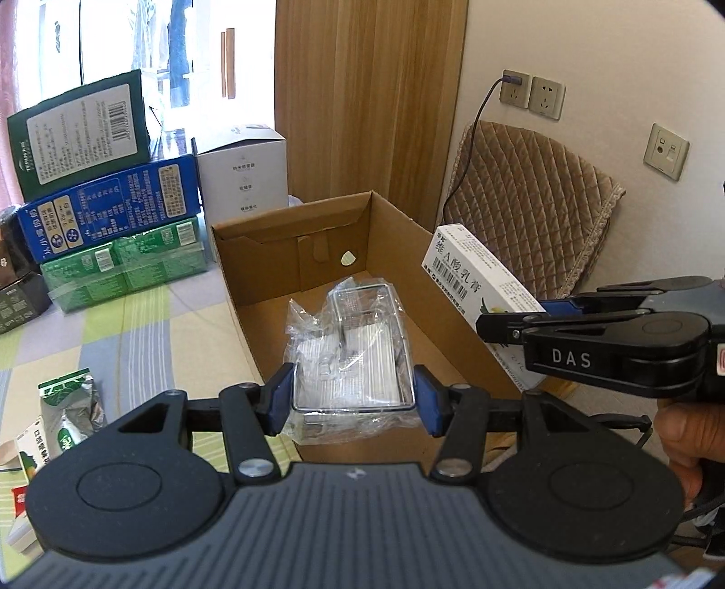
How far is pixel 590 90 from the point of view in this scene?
1.539ft

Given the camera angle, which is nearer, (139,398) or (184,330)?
(139,398)

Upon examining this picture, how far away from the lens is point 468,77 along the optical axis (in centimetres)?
71.8

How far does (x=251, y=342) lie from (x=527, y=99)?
0.742 metres

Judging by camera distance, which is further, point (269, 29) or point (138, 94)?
point (269, 29)

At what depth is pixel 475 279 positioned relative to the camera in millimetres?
213

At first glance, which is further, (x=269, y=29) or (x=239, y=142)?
(x=269, y=29)

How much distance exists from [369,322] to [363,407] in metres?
0.045

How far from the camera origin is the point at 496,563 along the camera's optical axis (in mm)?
35

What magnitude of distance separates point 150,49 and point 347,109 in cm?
153.9

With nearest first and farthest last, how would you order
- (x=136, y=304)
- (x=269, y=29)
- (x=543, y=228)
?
(x=136, y=304) → (x=269, y=29) → (x=543, y=228)

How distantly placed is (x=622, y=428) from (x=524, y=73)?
2.389ft

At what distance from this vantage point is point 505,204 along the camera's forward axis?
2.303ft

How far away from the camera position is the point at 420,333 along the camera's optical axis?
41.4cm

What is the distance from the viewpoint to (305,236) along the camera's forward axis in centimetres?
40.9

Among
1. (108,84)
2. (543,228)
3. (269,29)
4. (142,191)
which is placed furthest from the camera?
(543,228)

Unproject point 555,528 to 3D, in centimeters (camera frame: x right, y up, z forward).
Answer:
(3.3, -4.0, 3.9)

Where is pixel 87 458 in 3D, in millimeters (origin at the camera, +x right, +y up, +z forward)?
(-58, -37, 49)

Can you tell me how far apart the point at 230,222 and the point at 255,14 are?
54.3 cm

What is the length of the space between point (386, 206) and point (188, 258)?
0.291m

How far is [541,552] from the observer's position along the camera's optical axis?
35 millimetres

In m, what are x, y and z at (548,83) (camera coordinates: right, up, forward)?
(0.416, 0.445, 0.541)

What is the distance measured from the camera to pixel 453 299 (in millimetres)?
237
